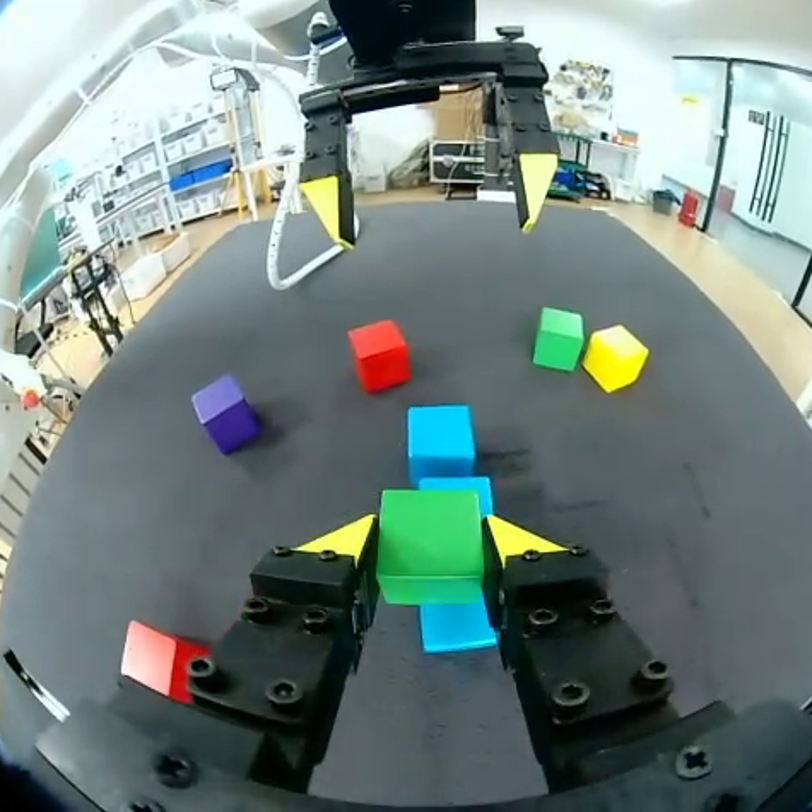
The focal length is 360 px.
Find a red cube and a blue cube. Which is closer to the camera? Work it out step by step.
Red cube: at (382, 351), depth ≈ 21.3 cm
Blue cube: at (438, 431), depth ≈ 16.7 cm
Compare the depths: 16.7 < 21.3
Closer to the camera: blue cube
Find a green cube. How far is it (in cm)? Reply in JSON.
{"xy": [429, 529], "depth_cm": 9.9}
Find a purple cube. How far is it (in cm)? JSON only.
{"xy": [221, 406], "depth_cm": 17.7}
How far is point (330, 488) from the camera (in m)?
0.177
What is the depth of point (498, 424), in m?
0.209
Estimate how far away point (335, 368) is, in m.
0.245
